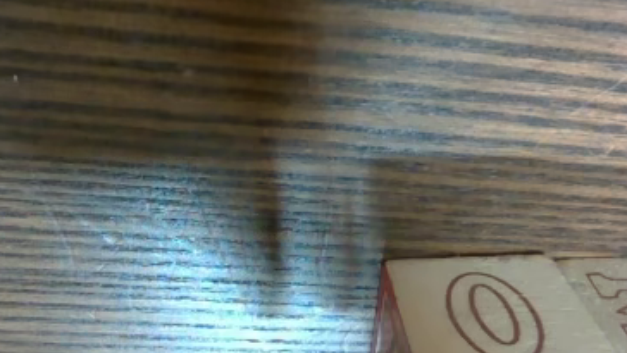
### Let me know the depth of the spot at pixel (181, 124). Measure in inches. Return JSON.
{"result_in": 3.2}

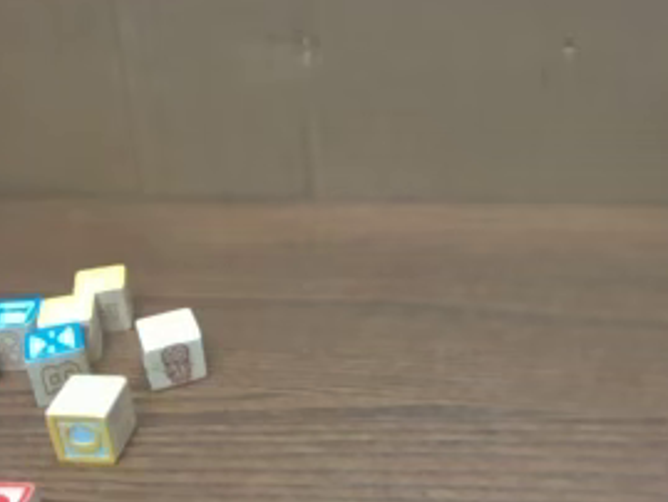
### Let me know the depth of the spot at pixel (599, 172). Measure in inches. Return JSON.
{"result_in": 23.7}

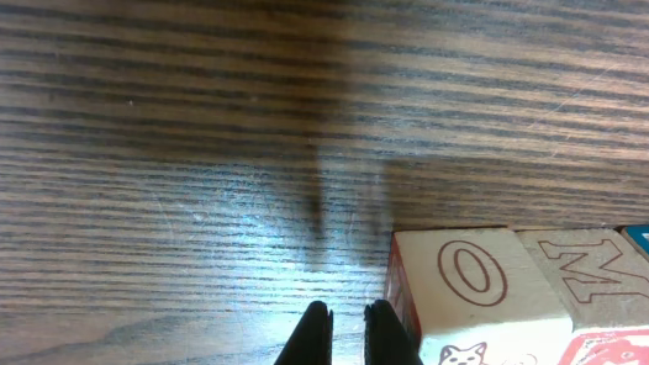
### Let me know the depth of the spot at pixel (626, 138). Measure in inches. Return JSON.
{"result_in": 3.4}

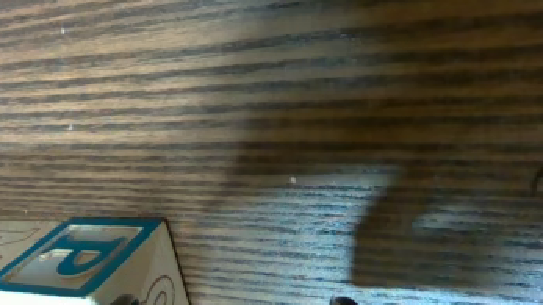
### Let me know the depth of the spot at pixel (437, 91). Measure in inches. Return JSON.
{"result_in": 3.5}

